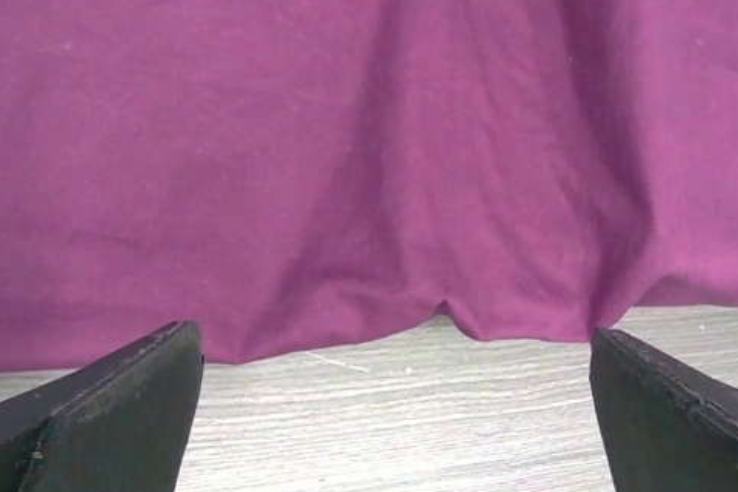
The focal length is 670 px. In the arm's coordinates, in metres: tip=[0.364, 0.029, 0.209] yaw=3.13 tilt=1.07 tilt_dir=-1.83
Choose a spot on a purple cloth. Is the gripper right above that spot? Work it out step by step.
Purple cloth: at (315, 116)
Going straight down, the gripper lands at: (237, 347)
Gap right in the image ≈ 0.037 m
Gap up in the image ≈ 0.121 m
Image right, in the arm's axes = (cos(yaw), sin(yaw)) = (cos(3.13), sin(3.13)) = (-1.000, 0.012)
Image up, in the arm's axes = (-sin(yaw), cos(yaw)) = (-0.012, -1.000)
Move = gap right · image right + gap up · image up = 0.037 · (-1.000, 0.012) + 0.121 · (-0.012, -1.000) = (-0.038, -0.121) m
Target = tip + move = (0.364, 0.029) + (-0.038, -0.121) = (0.326, -0.092) m
Distance to move = √((-0.038)² + (-0.121)²) = 0.127 m
Lined up (within 0.02 m)? 0.127 ≥ 0.02, so no
